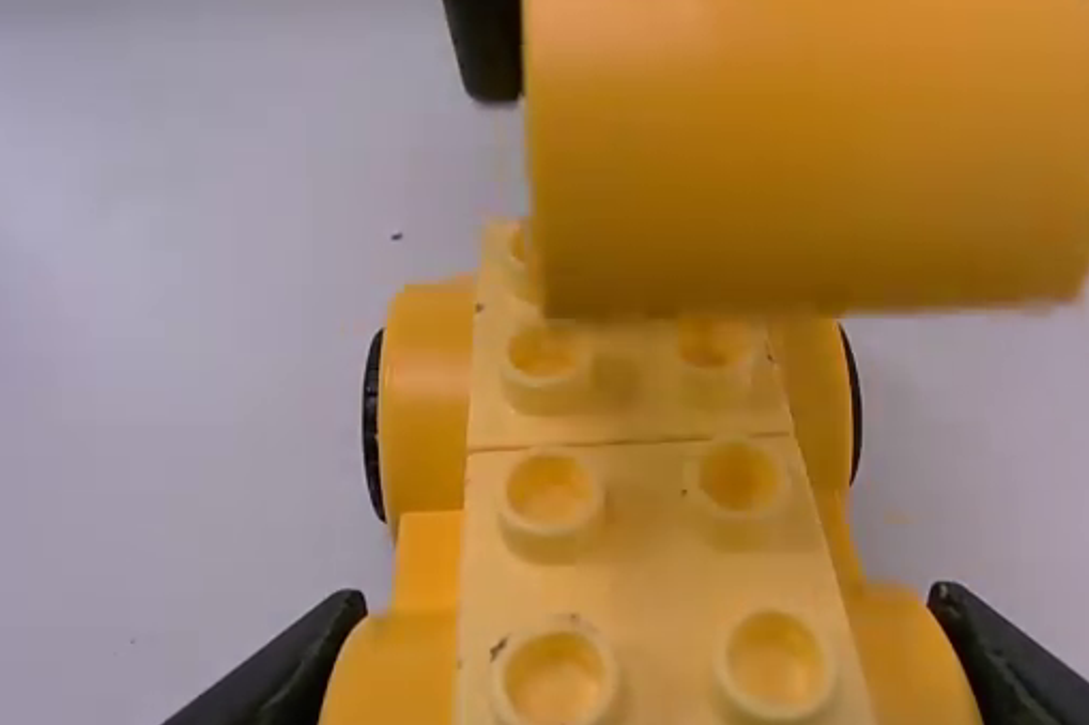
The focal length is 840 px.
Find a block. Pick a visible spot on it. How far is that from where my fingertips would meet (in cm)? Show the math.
Where the fingertips would meet: at (653, 636), depth: about 9.5 cm
Block: at (660, 681), depth: about 6.4 cm
Forward = object depth - fingertip depth = 6.4 - 9.5 = -3.1 cm
Right of the fingertips: about 0.0 cm
Down from the fingertips: about -0.8 cm
Distance = sqrt(forward^2 + right^2 + down^2) = sqrt((-3.1)^2 + 0.0^2 + (-0.8)^2) = 3.2 cm
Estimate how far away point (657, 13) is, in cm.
4.5
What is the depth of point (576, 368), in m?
0.083
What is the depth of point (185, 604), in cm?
10.9
